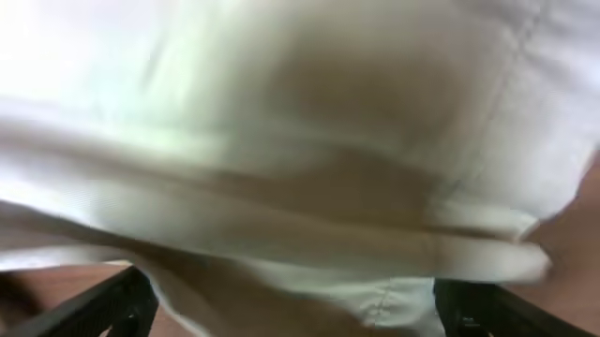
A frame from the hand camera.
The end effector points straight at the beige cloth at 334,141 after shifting 11mm to the right and 42mm up.
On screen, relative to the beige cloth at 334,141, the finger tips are lower.
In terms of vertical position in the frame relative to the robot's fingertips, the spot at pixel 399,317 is further down.
